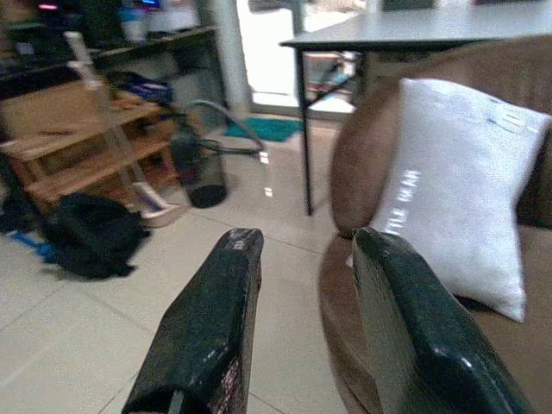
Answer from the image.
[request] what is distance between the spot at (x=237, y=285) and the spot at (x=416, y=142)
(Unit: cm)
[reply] approx. 62.7 cm
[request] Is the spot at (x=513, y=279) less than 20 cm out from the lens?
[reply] no
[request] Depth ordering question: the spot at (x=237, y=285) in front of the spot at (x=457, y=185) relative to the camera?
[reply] yes
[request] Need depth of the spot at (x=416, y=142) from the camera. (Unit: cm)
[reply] approx. 62.9 cm
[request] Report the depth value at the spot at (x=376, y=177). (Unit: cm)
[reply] approx. 69.3 cm
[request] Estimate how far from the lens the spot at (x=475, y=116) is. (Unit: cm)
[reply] approx. 61.6 cm
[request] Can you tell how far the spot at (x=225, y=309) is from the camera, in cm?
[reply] approx. 6.4 cm
